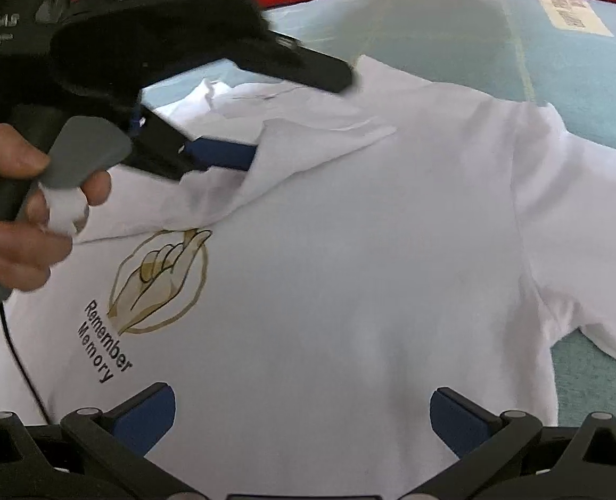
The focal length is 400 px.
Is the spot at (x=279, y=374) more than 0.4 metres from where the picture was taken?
No.
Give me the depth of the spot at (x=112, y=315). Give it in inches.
9.2 inches.
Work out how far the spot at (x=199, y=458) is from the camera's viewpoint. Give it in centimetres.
16.5 centimetres.
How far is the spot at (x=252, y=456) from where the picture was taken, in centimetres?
16.0 centimetres.
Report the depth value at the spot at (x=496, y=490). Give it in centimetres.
5.3 centimetres.
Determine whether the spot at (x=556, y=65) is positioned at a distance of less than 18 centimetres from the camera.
No.
